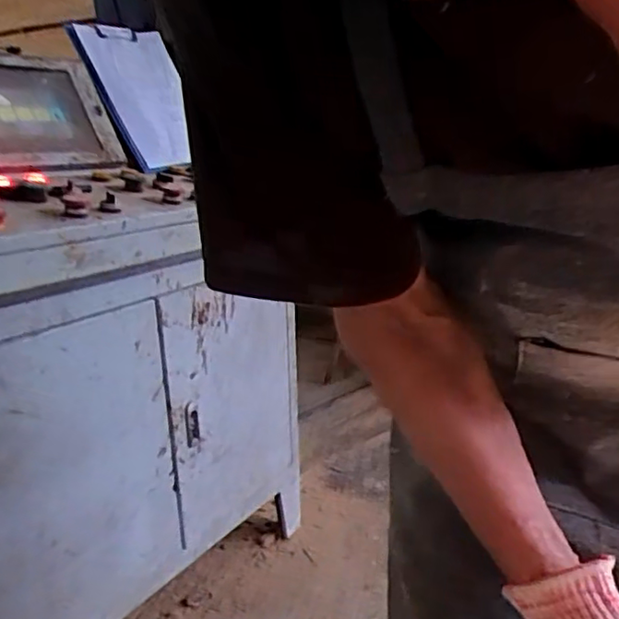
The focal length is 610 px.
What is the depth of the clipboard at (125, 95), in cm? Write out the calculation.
Endpoints: (109, 25), (180, 166)
Actual size: about 31.0 cm
Apparent size = sqrt((180 - 109)^2 + (166 - 25)^2) = 158 px
Distance = focal length * actual size / apparent size = 610 * 31.0 / 158 = 119.7 cm
